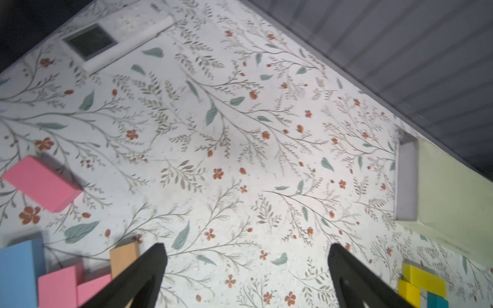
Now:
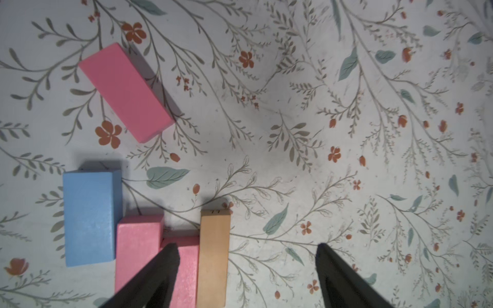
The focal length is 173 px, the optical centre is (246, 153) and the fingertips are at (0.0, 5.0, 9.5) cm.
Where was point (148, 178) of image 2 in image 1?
[65, 237]
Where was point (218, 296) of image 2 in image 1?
out of view
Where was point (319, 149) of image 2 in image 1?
[204, 174]
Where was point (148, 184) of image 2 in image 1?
[66, 241]
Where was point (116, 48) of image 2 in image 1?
[28, 158]
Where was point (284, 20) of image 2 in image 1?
[155, 104]
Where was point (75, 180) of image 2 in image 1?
[1, 256]
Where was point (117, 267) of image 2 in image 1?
out of view
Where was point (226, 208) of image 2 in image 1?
[136, 240]
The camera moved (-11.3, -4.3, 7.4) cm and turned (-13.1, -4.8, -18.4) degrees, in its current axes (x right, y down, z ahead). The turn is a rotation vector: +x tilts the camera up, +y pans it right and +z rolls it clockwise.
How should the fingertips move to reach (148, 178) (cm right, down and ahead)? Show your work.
In image 1: (65, 237)
Lens distortion: small
With the camera's turn undone = (65, 237) rotated by (13.1, 4.8, 18.4) degrees = (90, 138)
Shift in x = 90 - 148 = -58 px
Pixels from centre = 90 - 246 = -156 px
Depth = (focal length · move right - pixels from centre · move ahead) / shift = (173 · (-11.3) - (-156) · 7.4) / (-58) = (-1954.9 - (-1154.4)) / (-58) = -800.5 / (-58) = 13.8 cm
Right of the camera = (x - centre x) · depth / focal length = (148 - 246) · 13.8 / 173 = -7.8 cm
Down from the camera = (y - centre y) · depth / focal length = (178 - 153) · 13.8 / 173 = 2.0 cm
From the fingertips = (right, down, depth) - fingertips = (-7.8, 2.0, 13.8) - (0.0, 5.0, 9.5) = (-7.8, -3.0, 4.3) cm
Between the fingers? no
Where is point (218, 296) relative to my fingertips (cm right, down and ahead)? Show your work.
In image 1: out of view, so can't triangulate
Estimated depth ≈ 14.4 cm
Right of the camera ≈ -2.3 cm
Down from the camera ≈ 11.2 cm
From the fingertips = (right, down, depth) - fingertips = (-2.3, 11.2, 14.4) - (0.0, 5.0, 9.5) = (-2.3, 6.2, 4.9) cm
Between the fingers? no
